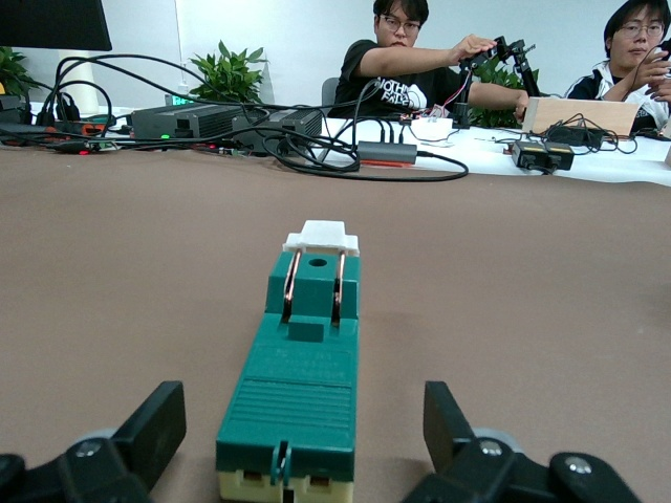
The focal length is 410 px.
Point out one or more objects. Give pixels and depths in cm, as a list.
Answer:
- white lever (322,237): 21.6 cm
- load switch (299,378): 14.8 cm

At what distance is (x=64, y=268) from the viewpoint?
0.281m

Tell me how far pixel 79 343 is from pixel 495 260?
0.287 metres

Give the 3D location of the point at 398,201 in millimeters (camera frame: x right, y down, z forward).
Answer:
(67, -61, 453)

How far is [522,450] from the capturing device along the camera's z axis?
0.160 m

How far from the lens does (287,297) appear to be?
187mm

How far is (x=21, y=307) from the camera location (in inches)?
9.30

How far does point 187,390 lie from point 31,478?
84mm

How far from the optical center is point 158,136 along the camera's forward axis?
689 millimetres

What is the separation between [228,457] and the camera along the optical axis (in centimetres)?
12.6

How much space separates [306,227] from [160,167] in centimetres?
40.8

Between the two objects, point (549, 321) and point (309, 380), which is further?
point (549, 321)

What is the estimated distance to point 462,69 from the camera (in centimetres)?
127.0

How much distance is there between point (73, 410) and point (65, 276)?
0.135 m

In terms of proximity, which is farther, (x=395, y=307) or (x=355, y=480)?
(x=395, y=307)

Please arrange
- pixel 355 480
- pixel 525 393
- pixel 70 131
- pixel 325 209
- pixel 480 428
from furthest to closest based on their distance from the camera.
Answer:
pixel 70 131 > pixel 325 209 > pixel 525 393 > pixel 480 428 > pixel 355 480

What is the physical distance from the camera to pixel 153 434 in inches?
4.90

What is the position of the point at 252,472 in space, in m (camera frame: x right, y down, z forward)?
(-0.029, 0.072, 0.134)
